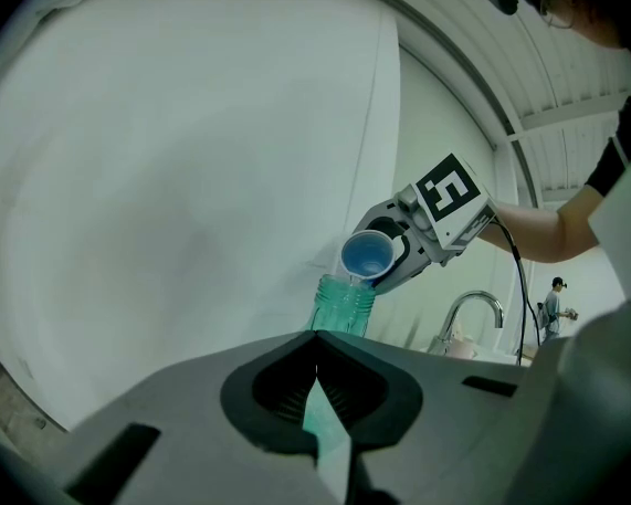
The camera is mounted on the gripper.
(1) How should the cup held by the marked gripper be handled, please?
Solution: Hold it firmly and tilt it slowly so that nothing spills.
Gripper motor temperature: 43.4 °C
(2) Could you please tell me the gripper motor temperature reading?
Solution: 43.4 °C
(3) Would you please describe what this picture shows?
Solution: A person's arm reaches in with a gripper device bearing a black-and-white marker, holding a blue-lined cup by a ribbed green transparent container, with a metal faucet and another person in the background.
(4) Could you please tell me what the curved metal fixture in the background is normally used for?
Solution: Dispensing water.
(5) How much distance separates the camera from pixel x=164, y=195? Report lengths in mm.
Solution: around 197 mm
